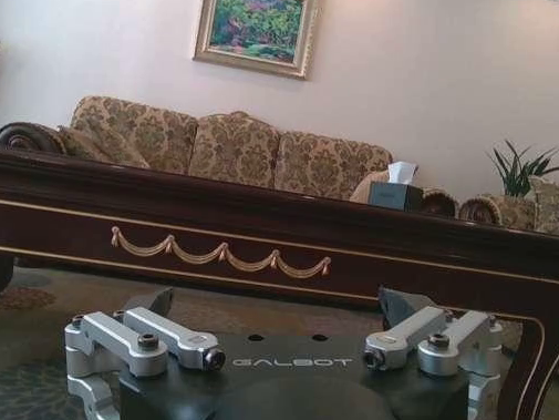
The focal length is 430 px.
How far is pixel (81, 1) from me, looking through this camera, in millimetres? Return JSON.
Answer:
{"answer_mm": 2742}
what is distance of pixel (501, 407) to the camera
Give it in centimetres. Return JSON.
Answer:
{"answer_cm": 103}
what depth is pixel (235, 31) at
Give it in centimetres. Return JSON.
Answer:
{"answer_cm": 290}
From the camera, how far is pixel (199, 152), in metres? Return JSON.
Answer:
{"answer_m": 2.61}
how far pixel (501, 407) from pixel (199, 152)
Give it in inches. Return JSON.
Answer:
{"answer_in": 80}
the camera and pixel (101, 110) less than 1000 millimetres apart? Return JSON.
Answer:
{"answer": false}
